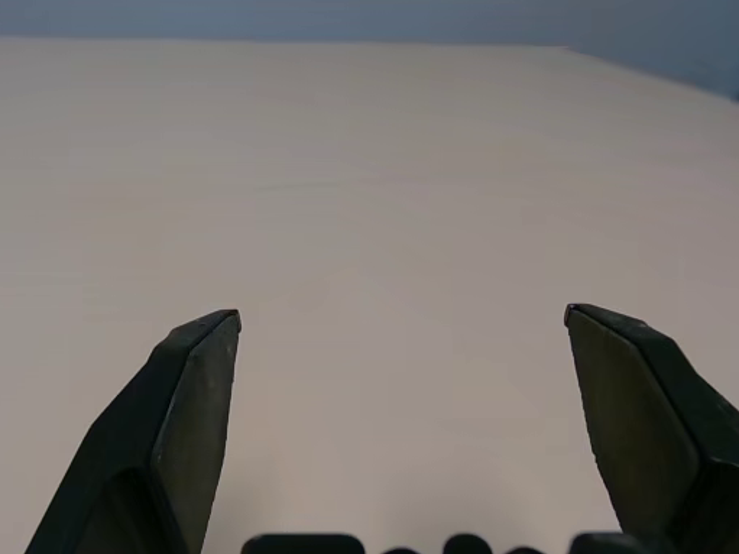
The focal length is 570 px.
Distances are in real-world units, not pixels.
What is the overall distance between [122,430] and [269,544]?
0.033 meters

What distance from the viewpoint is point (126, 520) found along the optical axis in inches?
3.02

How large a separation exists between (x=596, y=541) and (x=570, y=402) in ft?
0.615

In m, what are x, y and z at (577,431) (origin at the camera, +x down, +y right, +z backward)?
(0.060, 0.081, -0.220)

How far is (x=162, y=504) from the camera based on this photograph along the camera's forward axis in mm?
79

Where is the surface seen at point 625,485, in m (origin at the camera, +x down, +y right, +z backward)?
(0.035, 0.043, -0.095)

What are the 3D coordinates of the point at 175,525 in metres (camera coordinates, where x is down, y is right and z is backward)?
(0.037, -0.029, -0.082)

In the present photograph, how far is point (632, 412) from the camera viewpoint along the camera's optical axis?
0.093 metres

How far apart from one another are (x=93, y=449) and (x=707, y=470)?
83 millimetres

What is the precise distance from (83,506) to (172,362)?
2.9 cm

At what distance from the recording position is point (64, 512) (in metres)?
0.069

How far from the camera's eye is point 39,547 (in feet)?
0.213

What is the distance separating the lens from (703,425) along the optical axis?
0.078 metres

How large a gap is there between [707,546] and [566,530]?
0.366 feet

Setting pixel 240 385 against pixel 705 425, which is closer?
pixel 705 425

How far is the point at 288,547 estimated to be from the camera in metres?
0.060

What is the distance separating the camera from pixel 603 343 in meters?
0.106

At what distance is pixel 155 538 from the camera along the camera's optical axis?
3.22 inches
